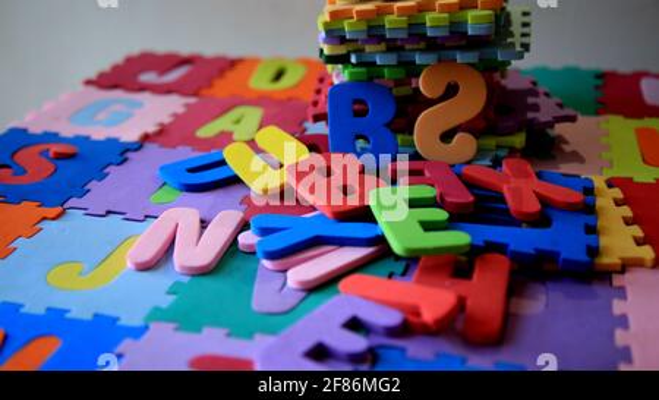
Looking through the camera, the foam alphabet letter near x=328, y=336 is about 61.9 centimeters away.
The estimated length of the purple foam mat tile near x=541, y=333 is 14.4 centimeters.
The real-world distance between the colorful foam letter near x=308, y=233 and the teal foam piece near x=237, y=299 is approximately 6.6 centimeters.
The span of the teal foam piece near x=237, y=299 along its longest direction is 15.5 centimeters.
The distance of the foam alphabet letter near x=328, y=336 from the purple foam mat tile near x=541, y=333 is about 12.3 centimeters.
